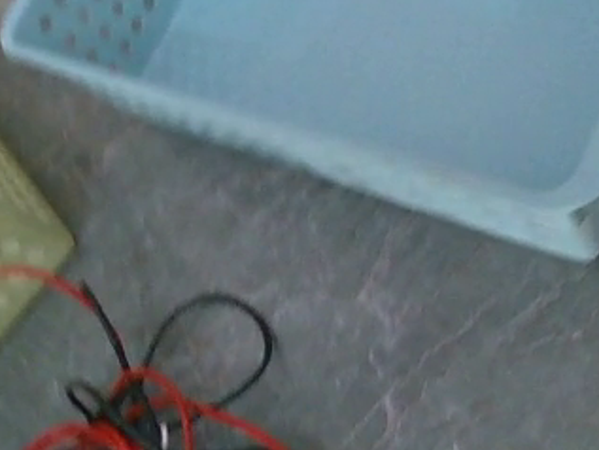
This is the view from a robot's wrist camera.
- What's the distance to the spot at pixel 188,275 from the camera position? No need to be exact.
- Approximately 36 cm.
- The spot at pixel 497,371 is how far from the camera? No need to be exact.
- 28 cm or so.
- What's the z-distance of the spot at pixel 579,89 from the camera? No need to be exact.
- I'd say 29 cm.
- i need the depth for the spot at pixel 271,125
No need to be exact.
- Its depth is about 26 cm.
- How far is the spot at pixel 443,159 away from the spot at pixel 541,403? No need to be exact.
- The distance is about 11 cm.
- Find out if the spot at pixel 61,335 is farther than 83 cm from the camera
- no
